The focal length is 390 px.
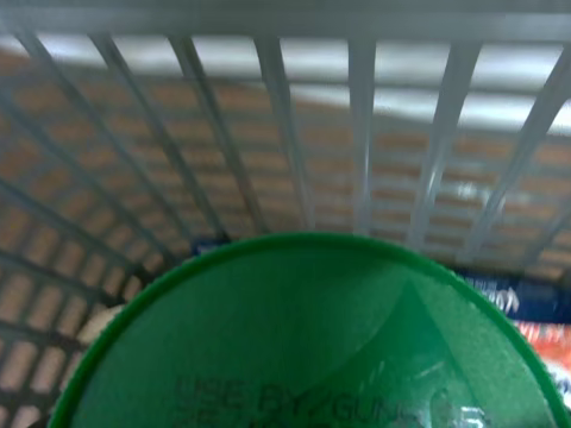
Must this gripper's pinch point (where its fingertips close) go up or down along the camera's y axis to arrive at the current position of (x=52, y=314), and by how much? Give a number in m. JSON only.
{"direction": "down", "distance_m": 0.030}

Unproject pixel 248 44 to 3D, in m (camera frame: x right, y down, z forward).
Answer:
(-0.014, -0.065, 0.148)

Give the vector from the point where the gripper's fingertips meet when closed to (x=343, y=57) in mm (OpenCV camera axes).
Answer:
(15, -93, 48)

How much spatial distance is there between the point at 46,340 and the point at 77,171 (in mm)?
111

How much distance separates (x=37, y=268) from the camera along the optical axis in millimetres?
244

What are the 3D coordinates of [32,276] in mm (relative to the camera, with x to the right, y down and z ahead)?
(-152, 38, 243)

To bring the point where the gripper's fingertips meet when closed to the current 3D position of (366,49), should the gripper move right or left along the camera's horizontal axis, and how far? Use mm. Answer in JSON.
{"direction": "right", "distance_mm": 23}

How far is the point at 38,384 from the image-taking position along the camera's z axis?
0.251m

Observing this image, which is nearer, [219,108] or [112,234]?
[219,108]

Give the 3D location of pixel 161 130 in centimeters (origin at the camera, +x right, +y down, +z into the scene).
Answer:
(-6.5, -4.4, 20.9)

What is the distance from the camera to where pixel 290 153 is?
0.657ft

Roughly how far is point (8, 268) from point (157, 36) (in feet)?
0.537

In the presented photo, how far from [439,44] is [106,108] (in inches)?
6.38

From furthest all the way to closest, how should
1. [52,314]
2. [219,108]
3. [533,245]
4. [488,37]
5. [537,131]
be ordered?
[52,314] → [533,245] → [219,108] → [537,131] → [488,37]

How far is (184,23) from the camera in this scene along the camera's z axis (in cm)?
14.6

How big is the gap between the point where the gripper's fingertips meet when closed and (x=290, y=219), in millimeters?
165

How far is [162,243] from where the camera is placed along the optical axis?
1.044 feet

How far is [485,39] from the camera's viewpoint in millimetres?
123

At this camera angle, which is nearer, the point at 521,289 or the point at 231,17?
the point at 231,17

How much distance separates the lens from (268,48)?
0.147 m

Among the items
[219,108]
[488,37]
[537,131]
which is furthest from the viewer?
[219,108]

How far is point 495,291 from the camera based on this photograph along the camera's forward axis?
0.238 meters

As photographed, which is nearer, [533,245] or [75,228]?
[533,245]

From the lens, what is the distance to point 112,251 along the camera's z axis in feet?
0.967

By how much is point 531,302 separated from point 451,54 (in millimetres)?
179

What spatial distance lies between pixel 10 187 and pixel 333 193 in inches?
6.99

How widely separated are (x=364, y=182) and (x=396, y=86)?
0.067 meters
